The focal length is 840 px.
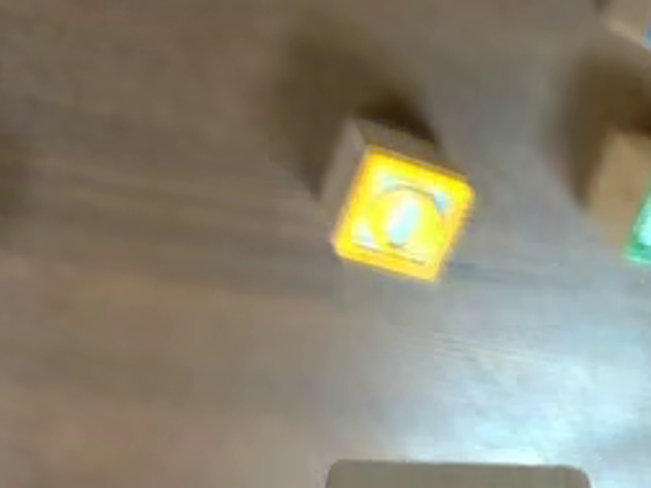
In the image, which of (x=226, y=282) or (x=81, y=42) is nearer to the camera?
(x=81, y=42)

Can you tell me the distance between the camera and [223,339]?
0.272 meters

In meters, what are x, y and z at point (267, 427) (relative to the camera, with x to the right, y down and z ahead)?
(-0.019, 0.063, 0.290)

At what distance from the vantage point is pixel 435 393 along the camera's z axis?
293mm

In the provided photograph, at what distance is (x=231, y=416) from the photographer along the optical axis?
286 millimetres

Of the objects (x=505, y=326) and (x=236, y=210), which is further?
(x=505, y=326)

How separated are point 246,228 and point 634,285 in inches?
5.34

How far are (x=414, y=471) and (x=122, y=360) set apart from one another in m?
0.190

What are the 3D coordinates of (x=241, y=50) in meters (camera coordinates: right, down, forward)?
(-0.022, -0.052, 0.234)

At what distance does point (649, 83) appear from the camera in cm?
25.3

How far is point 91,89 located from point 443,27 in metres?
0.096

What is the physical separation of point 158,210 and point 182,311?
0.034 meters

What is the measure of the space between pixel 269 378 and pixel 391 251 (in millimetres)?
74

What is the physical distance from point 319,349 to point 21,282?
9.1 centimetres

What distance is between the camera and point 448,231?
0.758 feet

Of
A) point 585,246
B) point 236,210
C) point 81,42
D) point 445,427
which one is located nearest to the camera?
point 81,42

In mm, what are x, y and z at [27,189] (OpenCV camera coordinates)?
(-81, -14, 244)

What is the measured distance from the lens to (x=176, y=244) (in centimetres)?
25.6

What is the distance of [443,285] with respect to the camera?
0.274 m

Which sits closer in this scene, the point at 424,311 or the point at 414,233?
the point at 414,233

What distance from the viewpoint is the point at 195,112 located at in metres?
0.240

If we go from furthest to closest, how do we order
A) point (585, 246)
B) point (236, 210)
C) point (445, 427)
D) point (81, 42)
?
1. point (445, 427)
2. point (585, 246)
3. point (236, 210)
4. point (81, 42)

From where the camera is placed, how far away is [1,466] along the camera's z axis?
282mm
